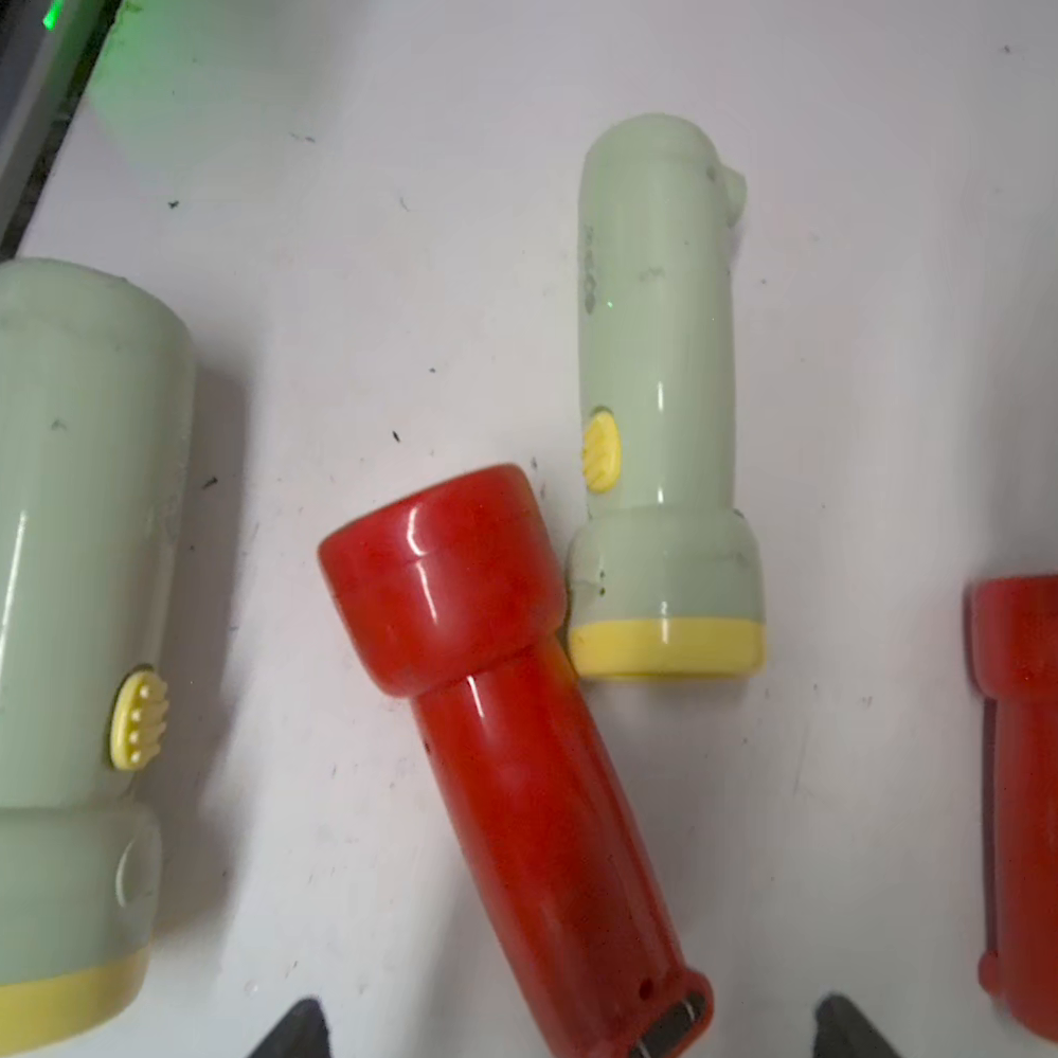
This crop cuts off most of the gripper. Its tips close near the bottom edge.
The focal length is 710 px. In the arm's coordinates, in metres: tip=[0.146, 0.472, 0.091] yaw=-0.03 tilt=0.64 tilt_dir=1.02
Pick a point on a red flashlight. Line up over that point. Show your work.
Red flashlight: at (443, 571)
Spot straight below the gripper: (490, 920)
Offset right in the image: about -0.014 m
Offset up in the image: about 0.063 m
Image right, in the arm's axes = (cos(yaw), sin(yaw)) = (cos(-0.03), sin(-0.03)) = (1.000, -0.030)
Image up, in the arm's axes = (-sin(yaw), cos(yaw)) = (0.030, 1.000)
Move = offset right * image right + offset up * image up = -0.014 * (1.000, -0.030) + 0.063 * (0.030, 1.000) = (-0.012, 0.063) m
New position = tip + move = (0.146, 0.472) + (-0.012, 0.063) = (0.134, 0.535) m
Distance to move = sqrt((-0.012)^2 + 0.063^2) = 0.064 m
Lined up before the move (within 0.02 m)? 0.064 >= 0.02, so no
